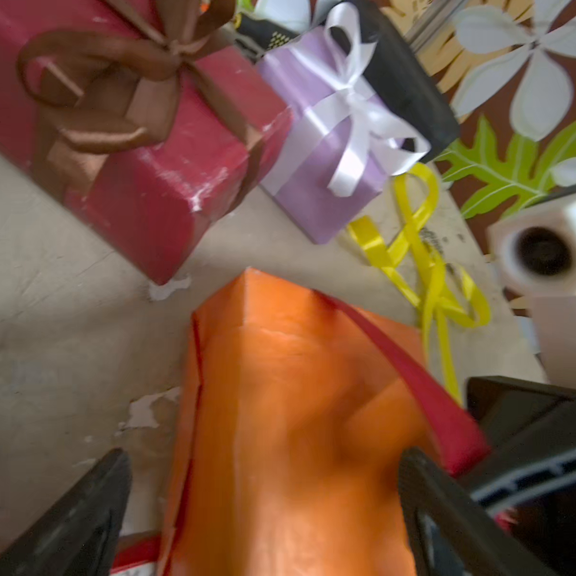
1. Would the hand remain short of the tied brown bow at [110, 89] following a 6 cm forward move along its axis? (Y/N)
Y.
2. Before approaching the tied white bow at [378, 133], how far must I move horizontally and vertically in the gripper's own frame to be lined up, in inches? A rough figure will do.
You'd move 3 in right and 3 in up.
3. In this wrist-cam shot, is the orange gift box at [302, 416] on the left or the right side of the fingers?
right
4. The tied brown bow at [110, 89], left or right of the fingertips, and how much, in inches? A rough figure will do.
Probably 3 in left.
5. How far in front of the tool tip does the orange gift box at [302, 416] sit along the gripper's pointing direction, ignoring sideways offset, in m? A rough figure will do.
Approximately 0.03 m.
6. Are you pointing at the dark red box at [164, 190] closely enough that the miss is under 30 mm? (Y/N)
N.
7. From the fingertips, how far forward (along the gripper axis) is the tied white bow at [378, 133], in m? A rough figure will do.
0.22 m.
